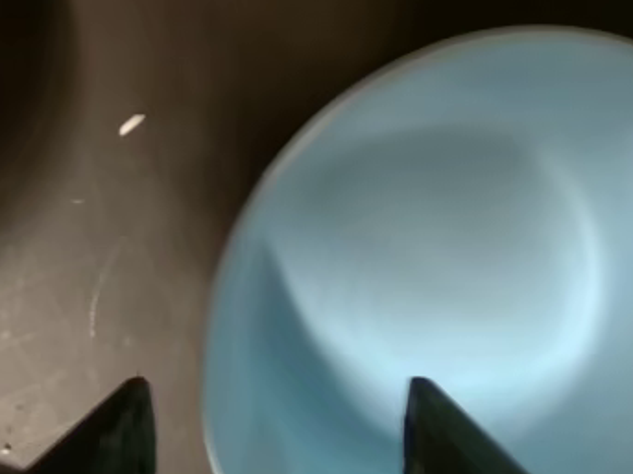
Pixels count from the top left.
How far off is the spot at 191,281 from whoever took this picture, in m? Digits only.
0.144
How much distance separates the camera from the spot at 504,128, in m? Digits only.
0.143
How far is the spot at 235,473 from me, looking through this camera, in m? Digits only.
0.110
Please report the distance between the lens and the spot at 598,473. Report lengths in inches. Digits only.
5.9
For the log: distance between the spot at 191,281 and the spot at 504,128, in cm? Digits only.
8.3
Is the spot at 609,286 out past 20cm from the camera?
no
